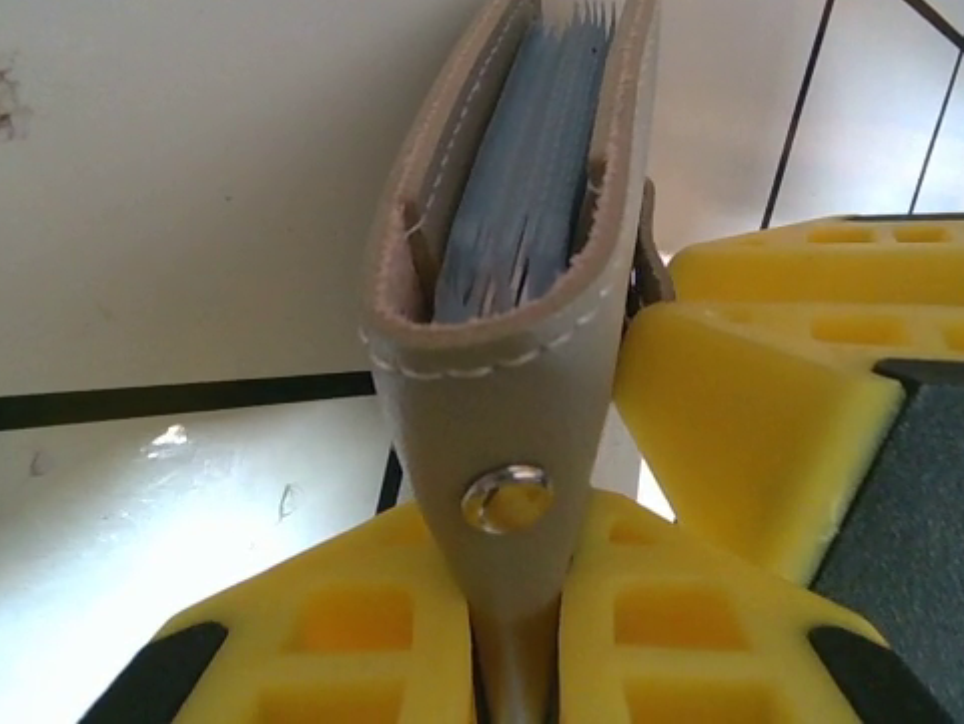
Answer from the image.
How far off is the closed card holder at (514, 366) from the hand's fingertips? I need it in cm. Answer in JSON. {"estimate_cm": 5}
